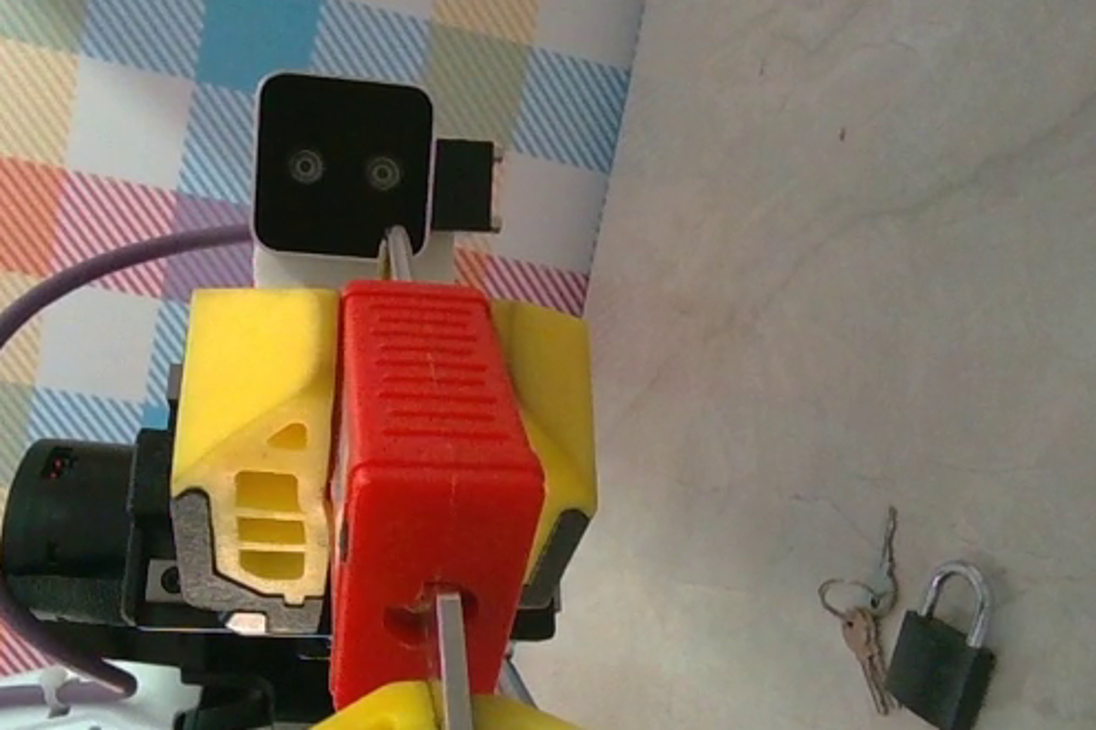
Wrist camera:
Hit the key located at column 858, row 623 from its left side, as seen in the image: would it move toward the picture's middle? no
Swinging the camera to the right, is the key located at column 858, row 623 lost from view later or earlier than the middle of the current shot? later
